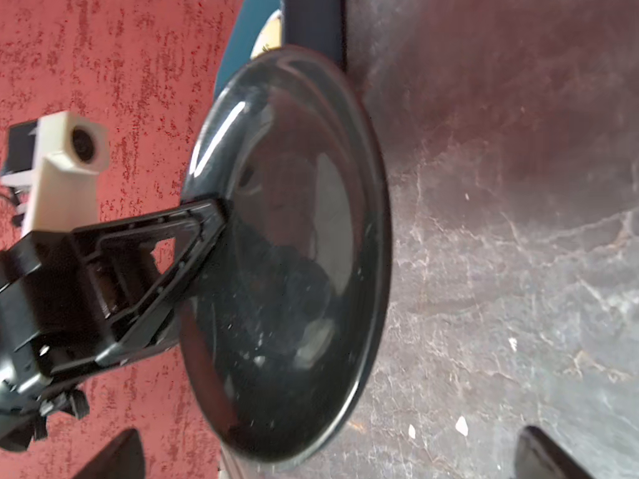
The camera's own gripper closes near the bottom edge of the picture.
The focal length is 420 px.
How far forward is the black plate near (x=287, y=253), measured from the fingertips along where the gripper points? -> 92 mm
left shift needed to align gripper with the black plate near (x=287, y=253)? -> Yep
